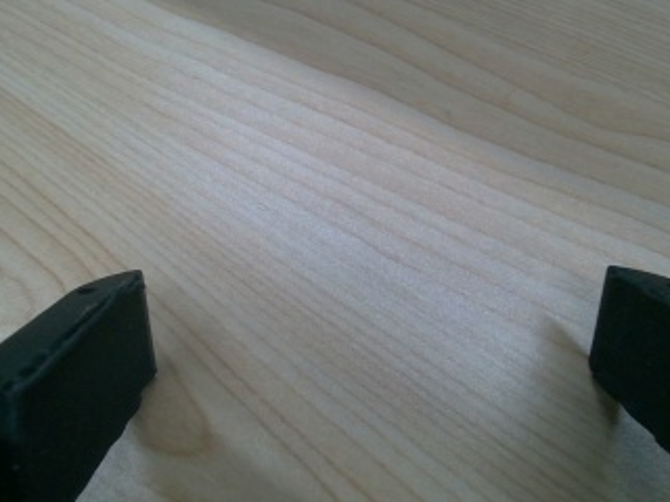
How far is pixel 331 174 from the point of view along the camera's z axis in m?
0.120

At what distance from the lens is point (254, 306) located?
104mm

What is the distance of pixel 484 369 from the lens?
98mm

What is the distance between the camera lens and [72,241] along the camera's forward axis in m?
0.111

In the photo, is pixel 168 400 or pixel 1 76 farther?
pixel 1 76

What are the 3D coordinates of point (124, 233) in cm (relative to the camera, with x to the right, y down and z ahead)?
(-5.2, -0.4, 11.2)

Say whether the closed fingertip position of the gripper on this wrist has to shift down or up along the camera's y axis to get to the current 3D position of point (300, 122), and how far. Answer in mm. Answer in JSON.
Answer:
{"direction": "up", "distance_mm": 43}

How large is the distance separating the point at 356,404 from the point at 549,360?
43mm

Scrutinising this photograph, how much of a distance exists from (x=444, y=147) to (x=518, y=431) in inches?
2.88

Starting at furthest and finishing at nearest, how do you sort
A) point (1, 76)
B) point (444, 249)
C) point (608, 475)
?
point (1, 76), point (444, 249), point (608, 475)

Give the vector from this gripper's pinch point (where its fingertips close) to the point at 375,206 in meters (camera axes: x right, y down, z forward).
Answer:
(0.002, -0.018, 0.003)

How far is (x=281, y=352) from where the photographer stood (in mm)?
99

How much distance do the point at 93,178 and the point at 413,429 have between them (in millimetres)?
101

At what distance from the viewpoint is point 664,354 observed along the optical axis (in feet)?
0.227

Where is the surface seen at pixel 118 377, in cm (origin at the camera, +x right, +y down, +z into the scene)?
(-3.4, 2.0, 7.1)

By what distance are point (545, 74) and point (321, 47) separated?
69 millimetres

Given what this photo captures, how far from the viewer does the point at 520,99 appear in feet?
0.436

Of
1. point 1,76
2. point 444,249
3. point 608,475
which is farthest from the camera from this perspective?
point 1,76

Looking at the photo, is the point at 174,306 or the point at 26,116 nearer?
the point at 174,306

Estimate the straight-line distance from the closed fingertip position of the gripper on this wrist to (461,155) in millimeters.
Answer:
43

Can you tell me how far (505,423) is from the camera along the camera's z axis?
0.093 m

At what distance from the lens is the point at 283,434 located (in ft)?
0.300

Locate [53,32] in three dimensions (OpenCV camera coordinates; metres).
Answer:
(-0.090, -0.070, 0.144)

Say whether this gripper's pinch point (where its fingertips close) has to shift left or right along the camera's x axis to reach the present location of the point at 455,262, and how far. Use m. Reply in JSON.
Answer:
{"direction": "right", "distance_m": 0.021}

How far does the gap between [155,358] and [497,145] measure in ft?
0.335

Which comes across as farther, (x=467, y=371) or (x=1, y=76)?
(x=1, y=76)

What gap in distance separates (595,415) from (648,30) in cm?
12.8
